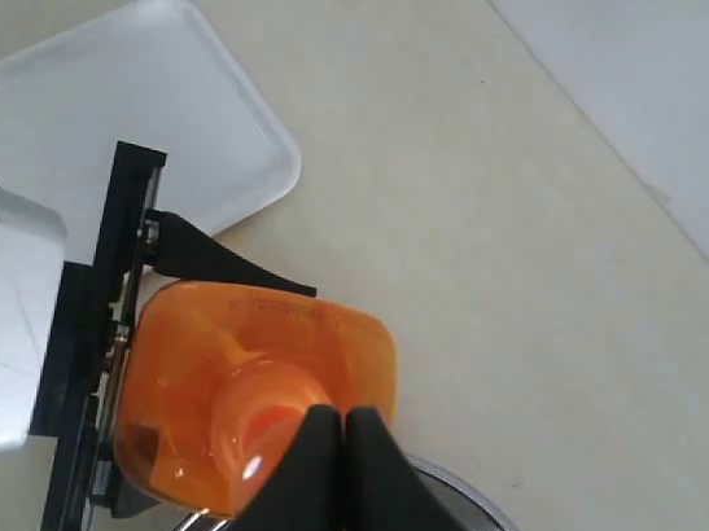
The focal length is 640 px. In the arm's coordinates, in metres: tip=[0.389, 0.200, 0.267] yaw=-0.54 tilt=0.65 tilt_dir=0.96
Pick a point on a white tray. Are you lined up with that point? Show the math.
White tray: at (145, 77)
Going straight down, the gripper lands at: (310, 470)
Gap right in the picture ≈ -0.113 m
Gap up in the picture ≈ 0.240 m
Picture right, in the arm's axes = (cos(yaw), sin(yaw)) = (cos(-0.54), sin(-0.54)) = (0.858, -0.514)
Picture up, in the arm's axes = (-sin(yaw), cos(yaw)) = (0.514, 0.858)
Move = gap right * picture right + gap up * picture up = -0.113 * (0.858, -0.514) + 0.240 * (0.514, 0.858) = (0.026, 0.264) m
New position = tip + move = (0.389, 0.200) + (0.026, 0.264) = (0.415, 0.464) m
Distance to move = sqrt(0.026^2 + 0.264^2) = 0.265 m
Lined up (within 0.02 m)? 0.265 >= 0.02, so no
